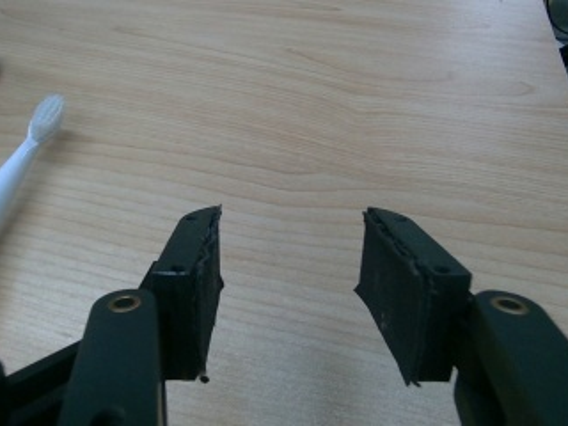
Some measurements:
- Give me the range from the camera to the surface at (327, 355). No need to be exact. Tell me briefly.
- Roughly 13 centimetres.
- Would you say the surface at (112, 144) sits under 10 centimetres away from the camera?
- no
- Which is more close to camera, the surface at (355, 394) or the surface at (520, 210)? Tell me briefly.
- The surface at (355, 394), I think.
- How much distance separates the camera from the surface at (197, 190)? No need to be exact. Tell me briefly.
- About 17 centimetres.
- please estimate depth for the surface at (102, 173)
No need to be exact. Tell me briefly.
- Estimated at 18 centimetres.
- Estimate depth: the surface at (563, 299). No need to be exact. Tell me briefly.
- 15 centimetres or so.
